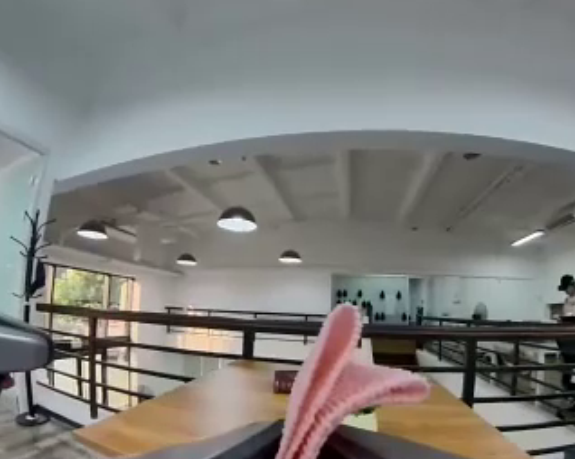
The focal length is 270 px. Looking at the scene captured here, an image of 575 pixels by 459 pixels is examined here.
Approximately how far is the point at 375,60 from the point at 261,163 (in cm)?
294.5

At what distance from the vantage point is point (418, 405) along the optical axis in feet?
2.24

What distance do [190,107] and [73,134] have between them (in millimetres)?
1388

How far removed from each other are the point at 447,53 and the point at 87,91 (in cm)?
314.9

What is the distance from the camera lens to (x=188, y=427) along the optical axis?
503mm

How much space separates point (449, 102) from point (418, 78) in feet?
0.85

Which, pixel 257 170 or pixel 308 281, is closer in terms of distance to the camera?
pixel 257 170

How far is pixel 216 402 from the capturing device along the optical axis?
0.68 m

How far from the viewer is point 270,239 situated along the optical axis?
662.4 centimetres

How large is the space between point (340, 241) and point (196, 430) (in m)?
6.10

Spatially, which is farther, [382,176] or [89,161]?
[382,176]

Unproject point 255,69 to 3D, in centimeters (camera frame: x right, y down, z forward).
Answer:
(-23.3, -117.2, 194.4)

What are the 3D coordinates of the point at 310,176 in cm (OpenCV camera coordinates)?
(39.0, -94.1, 487.4)

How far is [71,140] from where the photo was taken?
2308mm

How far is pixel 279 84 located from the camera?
1847 millimetres

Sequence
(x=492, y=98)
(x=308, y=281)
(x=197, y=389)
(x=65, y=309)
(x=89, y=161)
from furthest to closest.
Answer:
(x=308, y=281) → (x=89, y=161) → (x=65, y=309) → (x=492, y=98) → (x=197, y=389)

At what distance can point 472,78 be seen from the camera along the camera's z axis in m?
1.58

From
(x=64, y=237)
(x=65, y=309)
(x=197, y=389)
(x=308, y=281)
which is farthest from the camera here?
(x=308, y=281)

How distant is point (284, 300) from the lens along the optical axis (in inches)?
254.25

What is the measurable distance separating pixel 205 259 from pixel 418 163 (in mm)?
5169

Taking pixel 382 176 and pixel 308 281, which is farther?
pixel 308 281

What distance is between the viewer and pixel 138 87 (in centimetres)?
225.0

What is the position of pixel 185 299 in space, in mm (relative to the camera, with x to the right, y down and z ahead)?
(-2706, 1751, 6828)
